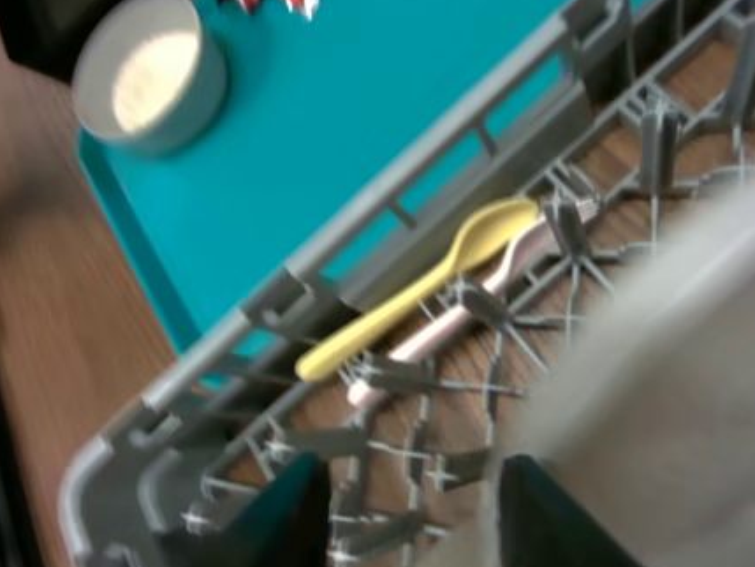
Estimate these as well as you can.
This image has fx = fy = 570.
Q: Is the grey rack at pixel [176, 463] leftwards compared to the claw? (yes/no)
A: Yes.
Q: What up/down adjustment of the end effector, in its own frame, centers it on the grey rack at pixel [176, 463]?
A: In the gripper's own frame, the vertical correction needed to align with the grey rack at pixel [176, 463] is 6.2 in down.
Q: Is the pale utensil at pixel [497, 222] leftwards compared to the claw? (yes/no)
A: No.
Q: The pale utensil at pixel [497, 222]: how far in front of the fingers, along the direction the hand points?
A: 8.2 in along the approach axis.
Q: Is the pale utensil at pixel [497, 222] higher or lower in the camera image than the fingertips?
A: The pale utensil at pixel [497, 222] is higher in the camera image.
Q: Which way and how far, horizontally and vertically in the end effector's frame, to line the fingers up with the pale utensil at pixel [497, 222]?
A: The gripper should go 1.7 in to the right and 1.1 in down.
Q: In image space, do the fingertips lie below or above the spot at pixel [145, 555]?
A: In the photo, the fingertips are above the spot at pixel [145, 555].
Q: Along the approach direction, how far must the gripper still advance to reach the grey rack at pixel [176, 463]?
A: 6.8 in or so.
